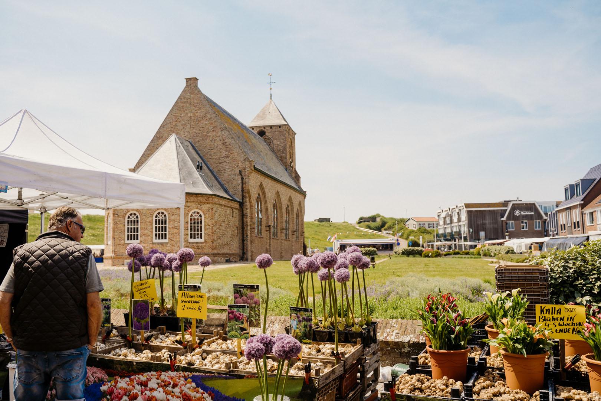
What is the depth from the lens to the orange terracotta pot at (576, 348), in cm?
418.4
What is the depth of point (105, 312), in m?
5.58
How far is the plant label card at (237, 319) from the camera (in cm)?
474.6
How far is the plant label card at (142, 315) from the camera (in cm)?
536.3
